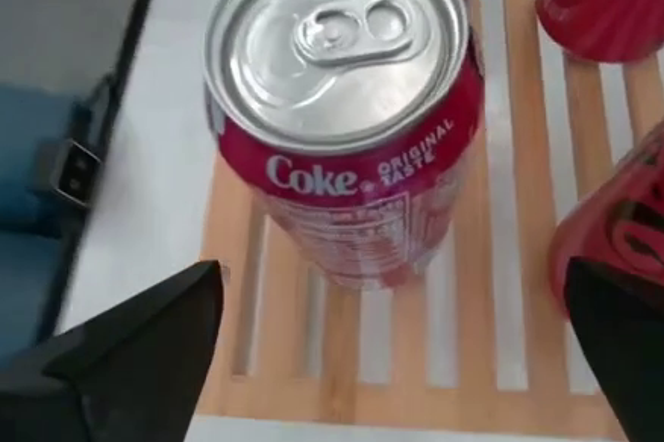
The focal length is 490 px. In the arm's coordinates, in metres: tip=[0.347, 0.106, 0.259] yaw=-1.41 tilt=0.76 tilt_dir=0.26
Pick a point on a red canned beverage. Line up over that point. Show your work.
Red canned beverage: at (346, 76)
Where the gripper would land: (400, 343)
Offset right in the image ≈ -0.009 m
Offset up in the image ≈ 0.034 m
Image right, in the arm's axes = (cos(yaw), sin(yaw)) = (cos(-1.41), sin(-1.41)) = (0.160, -0.987)
Image up, in the arm's axes = (-sin(yaw), cos(yaw)) = (0.987, 0.160)
Move = offset right · image right + offset up · image up = -0.009 · (0.160, -0.987) + 0.034 · (0.987, 0.160) = (0.032, 0.014) m
New position = tip + move = (0.347, 0.106) + (0.032, 0.014) = (0.379, 0.120) m
Distance to move = √(0.032² + 0.014²) = 0.035 m
Lined up to begin with (within 0.02 m)? 0.035 ≥ 0.02, so no
